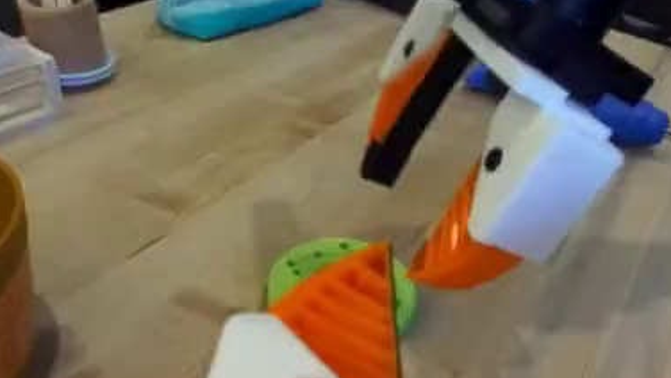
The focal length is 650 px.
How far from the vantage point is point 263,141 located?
1.801 ft

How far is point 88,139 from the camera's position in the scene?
52.4cm

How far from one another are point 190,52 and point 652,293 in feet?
1.592

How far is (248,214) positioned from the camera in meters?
0.463

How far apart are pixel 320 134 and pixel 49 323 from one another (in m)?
0.276

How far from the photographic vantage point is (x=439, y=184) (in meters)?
0.522

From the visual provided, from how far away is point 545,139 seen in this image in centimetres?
22.0

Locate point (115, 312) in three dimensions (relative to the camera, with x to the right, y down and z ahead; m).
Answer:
(-0.124, 0.070, 0.375)

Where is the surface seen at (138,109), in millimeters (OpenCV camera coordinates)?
(-164, -66, 569)

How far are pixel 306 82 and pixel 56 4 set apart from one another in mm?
222

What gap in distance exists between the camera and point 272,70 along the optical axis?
662 millimetres

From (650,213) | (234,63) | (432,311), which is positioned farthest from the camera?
(234,63)

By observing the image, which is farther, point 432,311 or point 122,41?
point 122,41

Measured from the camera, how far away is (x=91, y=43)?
0.581m

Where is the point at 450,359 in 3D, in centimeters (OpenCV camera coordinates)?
(6.7, 9.9, 36.8)

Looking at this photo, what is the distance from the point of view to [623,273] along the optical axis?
1.476ft

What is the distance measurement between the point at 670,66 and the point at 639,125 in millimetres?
281

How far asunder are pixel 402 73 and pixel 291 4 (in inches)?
18.32

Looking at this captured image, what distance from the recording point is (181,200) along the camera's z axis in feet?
1.541

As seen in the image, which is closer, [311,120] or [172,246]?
[172,246]

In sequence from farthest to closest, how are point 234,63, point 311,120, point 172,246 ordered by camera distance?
point 234,63 → point 311,120 → point 172,246

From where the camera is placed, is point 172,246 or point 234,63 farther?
point 234,63

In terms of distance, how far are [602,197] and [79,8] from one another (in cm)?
45.8
